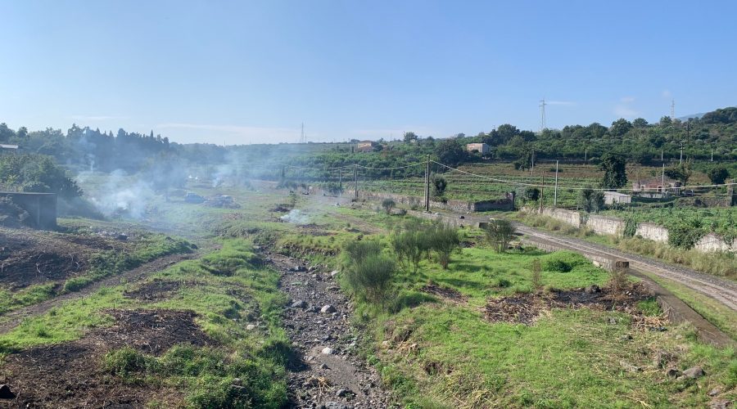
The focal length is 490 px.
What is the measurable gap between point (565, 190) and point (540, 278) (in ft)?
139

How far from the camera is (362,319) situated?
1756 cm

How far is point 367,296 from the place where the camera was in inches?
726

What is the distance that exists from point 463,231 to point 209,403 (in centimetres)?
2245

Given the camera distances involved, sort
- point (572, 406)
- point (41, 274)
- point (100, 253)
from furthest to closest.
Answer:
1. point (100, 253)
2. point (41, 274)
3. point (572, 406)

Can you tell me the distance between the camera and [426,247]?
21734 mm

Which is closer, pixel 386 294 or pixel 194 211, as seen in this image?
pixel 386 294

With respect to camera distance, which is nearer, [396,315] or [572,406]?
[572,406]

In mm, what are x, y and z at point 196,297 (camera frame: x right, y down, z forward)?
(-6408, 3455, 18281)

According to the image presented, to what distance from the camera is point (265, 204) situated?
5456 cm

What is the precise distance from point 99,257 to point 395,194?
36.6m

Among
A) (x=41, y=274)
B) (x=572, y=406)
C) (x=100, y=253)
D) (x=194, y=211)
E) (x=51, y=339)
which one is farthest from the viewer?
(x=194, y=211)

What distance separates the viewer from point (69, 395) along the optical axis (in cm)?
969

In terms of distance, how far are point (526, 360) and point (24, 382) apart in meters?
10.7

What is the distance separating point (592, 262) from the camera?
20812mm

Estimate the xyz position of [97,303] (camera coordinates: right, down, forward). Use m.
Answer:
(-8.99, 3.29, 16.28)

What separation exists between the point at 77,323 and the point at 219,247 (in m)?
17.8

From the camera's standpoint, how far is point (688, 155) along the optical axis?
222 feet

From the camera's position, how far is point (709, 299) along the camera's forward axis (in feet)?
50.3

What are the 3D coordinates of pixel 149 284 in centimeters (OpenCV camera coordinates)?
(-880, 321, 1977)

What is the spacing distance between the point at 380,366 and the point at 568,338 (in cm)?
506

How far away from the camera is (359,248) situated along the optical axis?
72.6 ft
